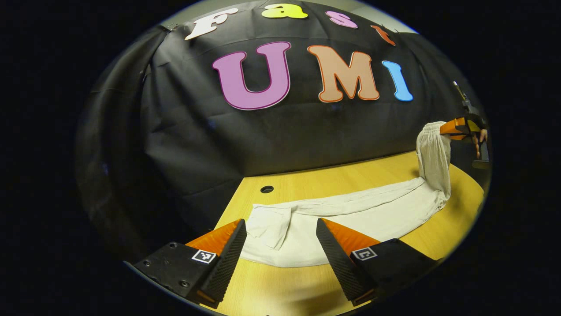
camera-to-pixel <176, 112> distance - 434 millimetres
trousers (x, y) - <310, 243>
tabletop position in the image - <266, 189>
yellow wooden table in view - Y
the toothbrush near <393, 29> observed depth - toothbrush not found
